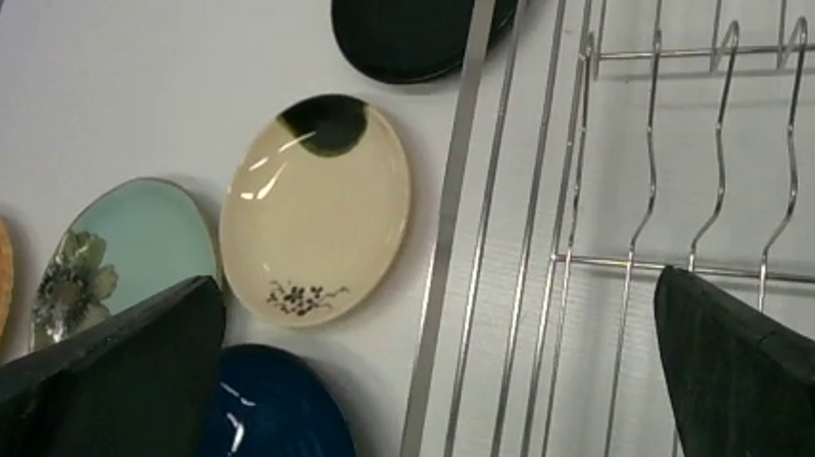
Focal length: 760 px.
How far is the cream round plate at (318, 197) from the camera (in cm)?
48.1
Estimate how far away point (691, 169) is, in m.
0.380
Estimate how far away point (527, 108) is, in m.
0.438
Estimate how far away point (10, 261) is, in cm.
61.5
